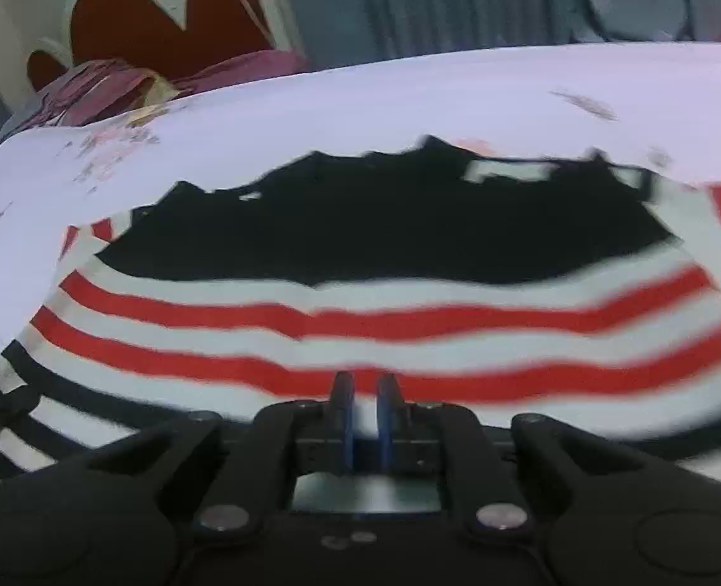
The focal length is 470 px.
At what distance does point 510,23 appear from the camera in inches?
49.36

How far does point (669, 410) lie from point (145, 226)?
0.369 meters

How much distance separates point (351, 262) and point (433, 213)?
0.060 metres

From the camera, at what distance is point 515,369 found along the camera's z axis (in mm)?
192

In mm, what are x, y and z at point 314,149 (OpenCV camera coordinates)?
(-39, -119, 377)

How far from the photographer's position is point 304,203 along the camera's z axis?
321mm

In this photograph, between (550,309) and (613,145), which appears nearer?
(550,309)

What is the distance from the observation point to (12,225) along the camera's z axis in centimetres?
46.8

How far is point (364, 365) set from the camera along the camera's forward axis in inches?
8.40

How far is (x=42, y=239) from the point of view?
0.413 m

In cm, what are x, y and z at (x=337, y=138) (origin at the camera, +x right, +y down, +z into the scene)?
(-1.9, -13.1, 38.3)

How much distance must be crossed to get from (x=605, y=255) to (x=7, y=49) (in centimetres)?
264.2

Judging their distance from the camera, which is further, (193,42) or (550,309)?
(193,42)

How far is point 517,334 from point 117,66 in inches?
67.38

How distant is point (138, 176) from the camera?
0.436 meters

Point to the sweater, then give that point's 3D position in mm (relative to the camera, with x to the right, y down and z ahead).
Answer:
(376,298), at (8, 3, 243)

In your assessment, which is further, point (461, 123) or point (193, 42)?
point (193, 42)

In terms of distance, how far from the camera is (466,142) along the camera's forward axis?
1.095 ft
